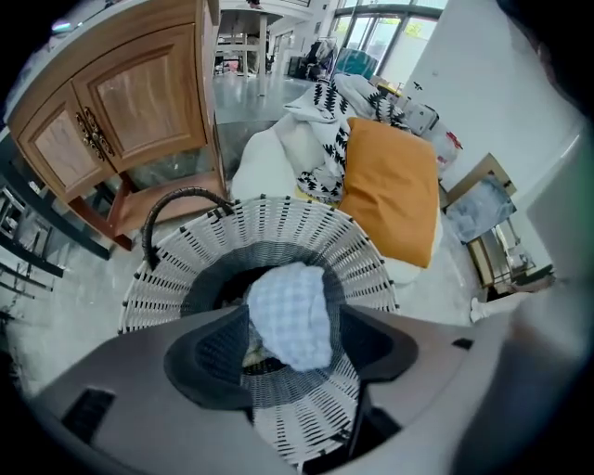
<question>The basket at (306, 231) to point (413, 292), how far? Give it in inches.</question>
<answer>21.8</answer>
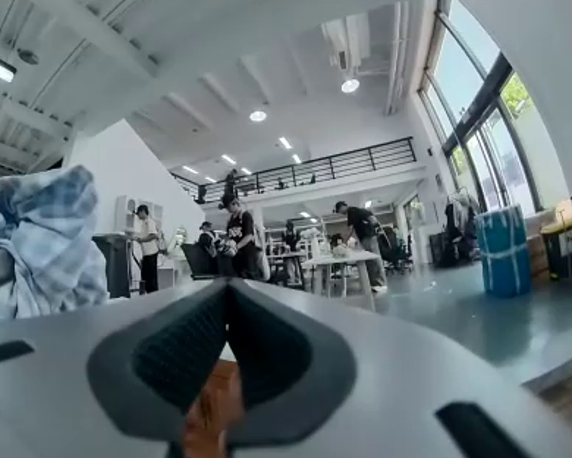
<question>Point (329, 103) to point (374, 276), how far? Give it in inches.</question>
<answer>215.1</answer>
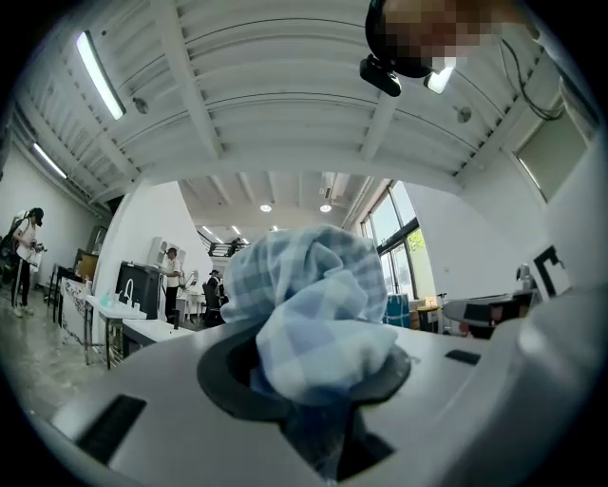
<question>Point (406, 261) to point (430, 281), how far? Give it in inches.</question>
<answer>41.4</answer>
